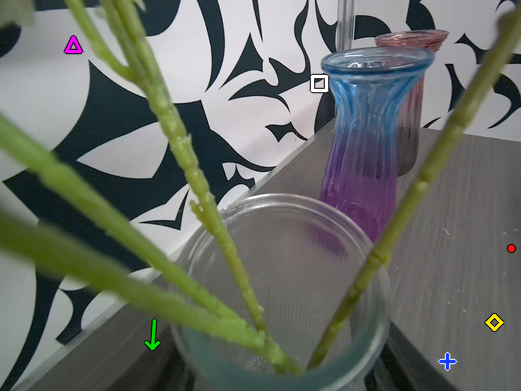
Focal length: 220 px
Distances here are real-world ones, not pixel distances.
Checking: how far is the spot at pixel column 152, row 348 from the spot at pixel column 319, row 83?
25.2 inches.
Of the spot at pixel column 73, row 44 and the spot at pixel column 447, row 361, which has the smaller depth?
The spot at pixel column 447, row 361.
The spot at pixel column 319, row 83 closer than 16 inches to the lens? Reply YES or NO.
NO.
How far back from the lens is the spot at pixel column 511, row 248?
10.3 inches.
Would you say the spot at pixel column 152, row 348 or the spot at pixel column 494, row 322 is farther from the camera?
The spot at pixel column 494, row 322.
